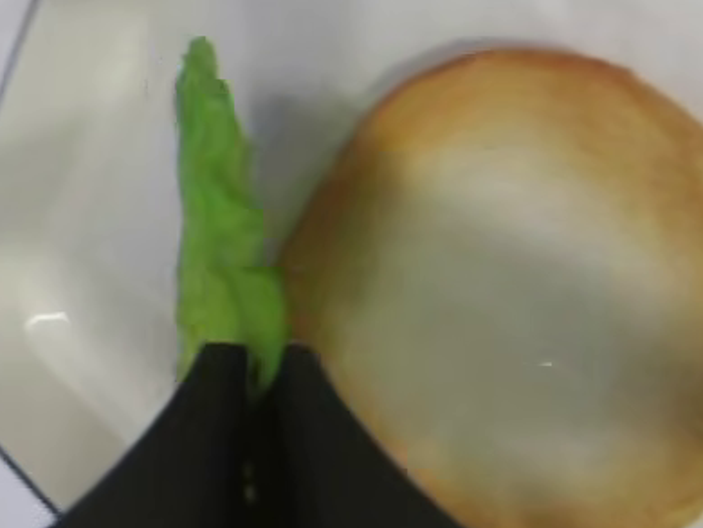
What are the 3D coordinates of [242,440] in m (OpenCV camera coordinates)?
(-0.013, 0.022, 0.108)

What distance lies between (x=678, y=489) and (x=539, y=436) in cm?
2.4

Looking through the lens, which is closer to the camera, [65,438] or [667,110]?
[667,110]

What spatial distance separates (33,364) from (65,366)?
0.011 m

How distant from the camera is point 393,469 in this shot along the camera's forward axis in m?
0.089

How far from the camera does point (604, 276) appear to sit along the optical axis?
0.527 ft

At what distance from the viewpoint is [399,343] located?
18.1cm

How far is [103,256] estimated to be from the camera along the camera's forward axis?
0.235 meters

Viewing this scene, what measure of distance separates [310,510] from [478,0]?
126 millimetres

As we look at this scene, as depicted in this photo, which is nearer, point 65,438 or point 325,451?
point 325,451

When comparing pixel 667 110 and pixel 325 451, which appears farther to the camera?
pixel 667 110

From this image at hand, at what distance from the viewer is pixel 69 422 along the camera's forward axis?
0.246 m

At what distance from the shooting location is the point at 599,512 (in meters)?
0.168

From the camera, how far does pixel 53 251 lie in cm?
24.3

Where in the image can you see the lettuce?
(213, 227)

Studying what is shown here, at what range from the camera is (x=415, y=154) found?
173 mm

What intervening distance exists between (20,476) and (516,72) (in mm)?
165

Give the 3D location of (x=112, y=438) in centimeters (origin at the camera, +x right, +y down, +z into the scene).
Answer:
(-6.7, 4.9, 24.4)
